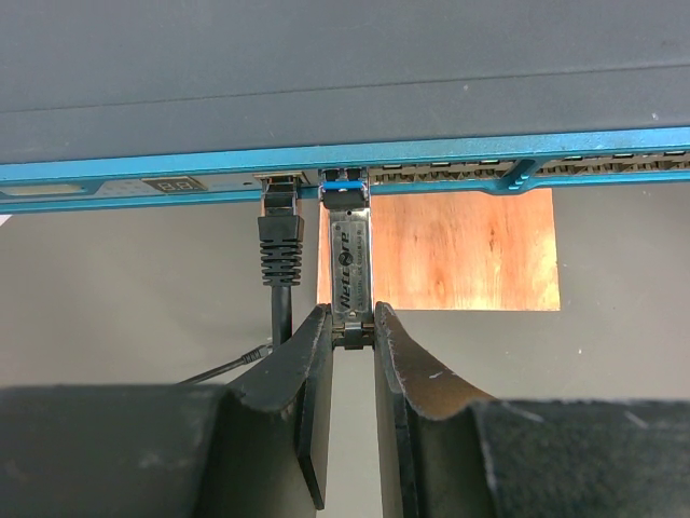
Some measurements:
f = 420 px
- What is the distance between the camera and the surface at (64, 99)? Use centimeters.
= 11.9
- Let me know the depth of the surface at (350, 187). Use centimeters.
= 11.8
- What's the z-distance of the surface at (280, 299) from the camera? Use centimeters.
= 13.3
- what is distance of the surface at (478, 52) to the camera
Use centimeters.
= 11.1
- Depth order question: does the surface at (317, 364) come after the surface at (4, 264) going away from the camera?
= no
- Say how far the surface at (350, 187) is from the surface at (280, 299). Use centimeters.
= 4.2
